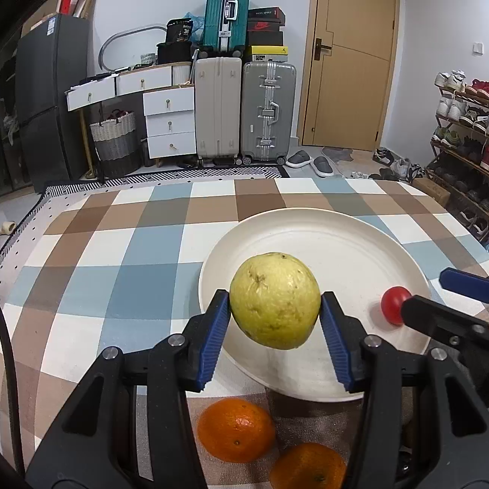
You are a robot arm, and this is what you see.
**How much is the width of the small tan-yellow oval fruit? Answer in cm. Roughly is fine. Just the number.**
5

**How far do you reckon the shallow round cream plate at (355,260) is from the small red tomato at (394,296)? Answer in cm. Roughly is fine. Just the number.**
8

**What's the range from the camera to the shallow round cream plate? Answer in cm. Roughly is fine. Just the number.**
26

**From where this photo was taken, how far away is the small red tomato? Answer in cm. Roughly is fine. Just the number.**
18

